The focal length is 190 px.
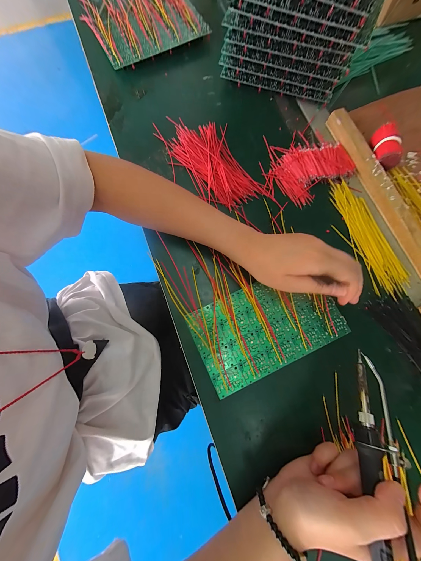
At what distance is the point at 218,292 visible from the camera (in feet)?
0.798

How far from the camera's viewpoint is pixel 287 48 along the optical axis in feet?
0.859

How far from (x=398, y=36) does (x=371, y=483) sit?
2.240ft

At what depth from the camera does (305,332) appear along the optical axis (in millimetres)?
235

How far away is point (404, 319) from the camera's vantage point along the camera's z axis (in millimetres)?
249

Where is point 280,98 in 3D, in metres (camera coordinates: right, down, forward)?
(0.114, -0.296, 0.317)

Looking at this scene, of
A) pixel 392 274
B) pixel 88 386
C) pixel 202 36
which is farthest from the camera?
pixel 202 36

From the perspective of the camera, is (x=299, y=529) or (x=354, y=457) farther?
(x=354, y=457)

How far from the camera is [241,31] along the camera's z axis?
26.3 cm

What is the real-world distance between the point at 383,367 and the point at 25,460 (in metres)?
0.368

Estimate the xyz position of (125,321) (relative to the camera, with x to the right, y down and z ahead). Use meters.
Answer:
(-0.160, 0.077, 0.365)

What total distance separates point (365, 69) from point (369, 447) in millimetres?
558

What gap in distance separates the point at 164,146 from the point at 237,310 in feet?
0.890

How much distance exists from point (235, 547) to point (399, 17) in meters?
0.811

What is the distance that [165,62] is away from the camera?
333mm

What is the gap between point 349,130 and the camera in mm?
285

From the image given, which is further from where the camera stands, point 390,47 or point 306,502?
point 390,47

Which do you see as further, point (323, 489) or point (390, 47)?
point (390, 47)

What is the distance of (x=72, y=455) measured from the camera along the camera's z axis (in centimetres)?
20.5

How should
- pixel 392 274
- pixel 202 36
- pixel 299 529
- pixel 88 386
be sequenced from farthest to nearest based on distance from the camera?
pixel 202 36
pixel 88 386
pixel 392 274
pixel 299 529

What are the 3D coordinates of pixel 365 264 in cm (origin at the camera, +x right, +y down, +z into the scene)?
(20.9, -2.1, 26.3)

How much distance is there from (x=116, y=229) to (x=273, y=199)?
41.6 cm

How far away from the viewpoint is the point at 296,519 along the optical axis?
0.543 ft
